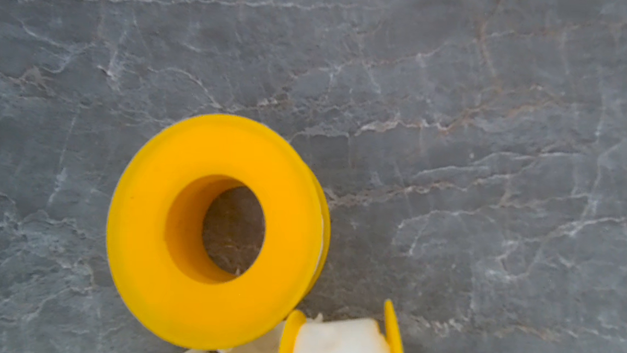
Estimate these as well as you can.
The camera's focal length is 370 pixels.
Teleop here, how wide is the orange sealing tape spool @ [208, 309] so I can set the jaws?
2 inches
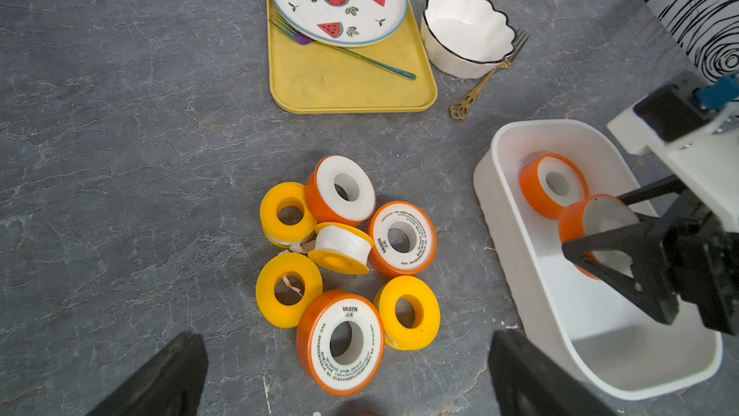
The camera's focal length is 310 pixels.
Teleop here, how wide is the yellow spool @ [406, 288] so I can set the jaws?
2 inches
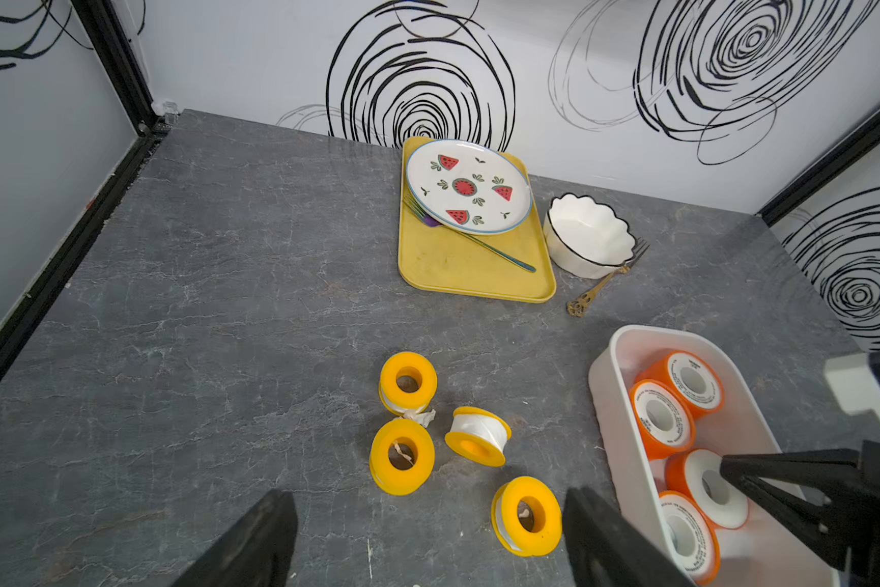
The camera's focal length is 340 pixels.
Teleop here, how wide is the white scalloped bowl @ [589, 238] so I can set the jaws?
5 inches
